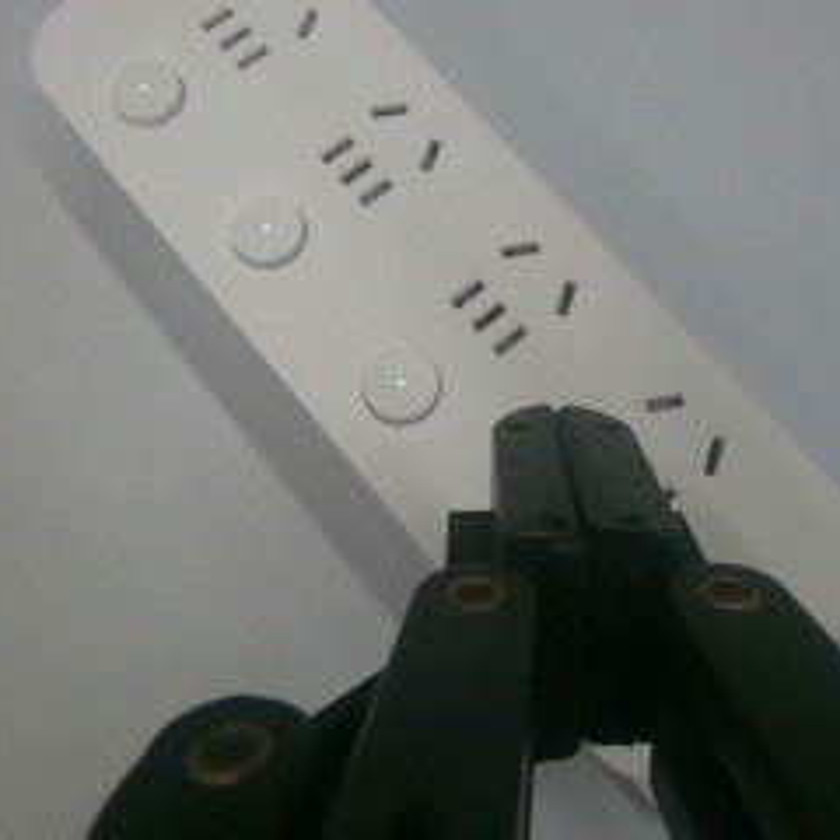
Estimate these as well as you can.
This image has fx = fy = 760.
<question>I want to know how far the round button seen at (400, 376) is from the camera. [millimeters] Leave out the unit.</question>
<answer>144</answer>
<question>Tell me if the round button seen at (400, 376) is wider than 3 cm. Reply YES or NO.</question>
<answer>NO</answer>
